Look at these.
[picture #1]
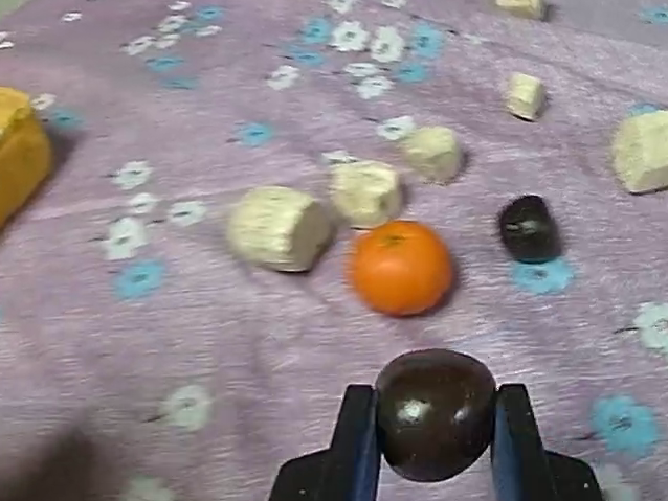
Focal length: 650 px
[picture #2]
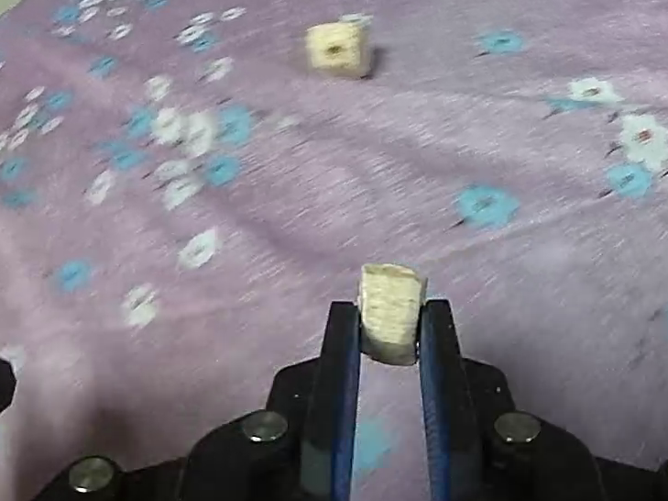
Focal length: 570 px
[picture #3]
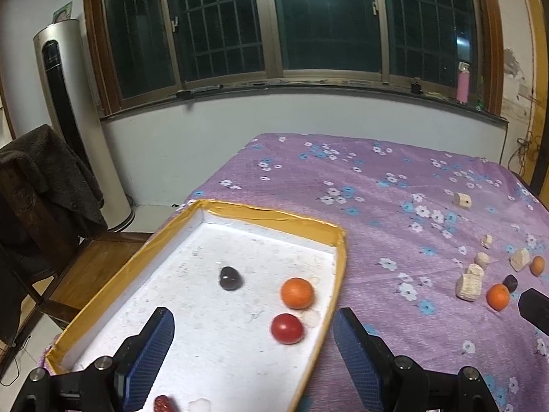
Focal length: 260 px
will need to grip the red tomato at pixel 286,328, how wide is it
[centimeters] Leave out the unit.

3.1

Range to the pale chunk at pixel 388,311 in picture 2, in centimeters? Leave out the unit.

11.6

